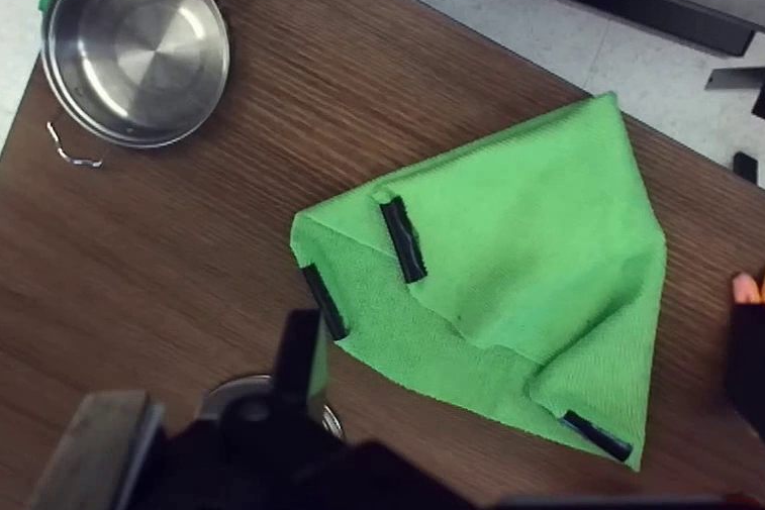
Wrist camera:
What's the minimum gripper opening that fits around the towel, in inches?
6.6
